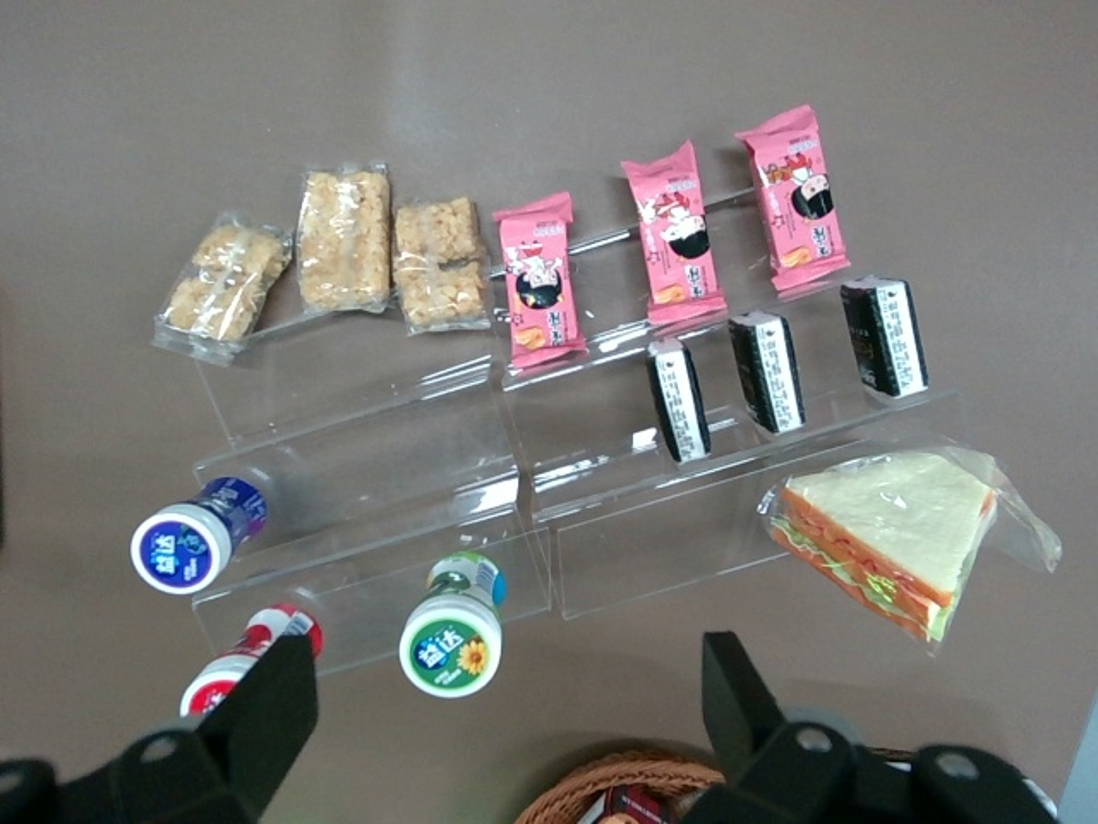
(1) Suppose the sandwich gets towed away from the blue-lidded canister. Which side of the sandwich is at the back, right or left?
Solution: left
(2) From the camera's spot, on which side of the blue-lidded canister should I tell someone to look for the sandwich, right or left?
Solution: right
